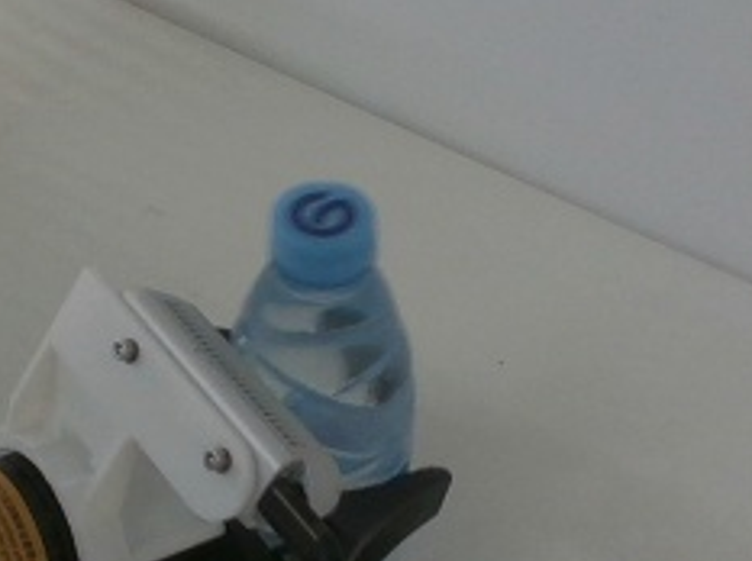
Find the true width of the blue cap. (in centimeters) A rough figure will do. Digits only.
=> 3
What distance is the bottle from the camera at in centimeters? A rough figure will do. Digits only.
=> 42
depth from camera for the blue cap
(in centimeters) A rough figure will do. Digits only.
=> 42
